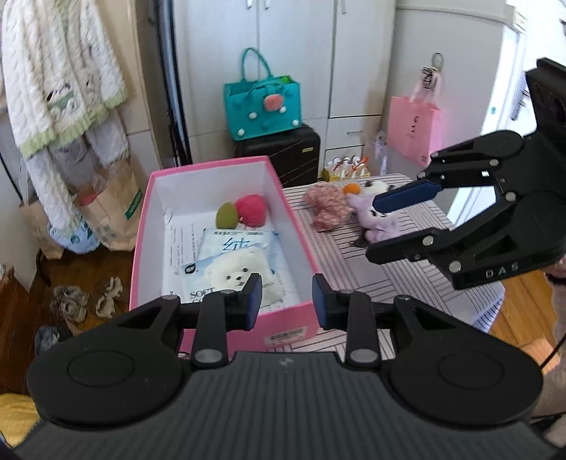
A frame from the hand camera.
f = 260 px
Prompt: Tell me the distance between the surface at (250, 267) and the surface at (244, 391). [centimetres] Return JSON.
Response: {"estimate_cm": 31.8}

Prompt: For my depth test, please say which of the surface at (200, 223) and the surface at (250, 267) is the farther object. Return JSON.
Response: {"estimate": "surface at (200, 223)"}

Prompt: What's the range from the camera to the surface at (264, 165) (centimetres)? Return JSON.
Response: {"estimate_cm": 45.1}

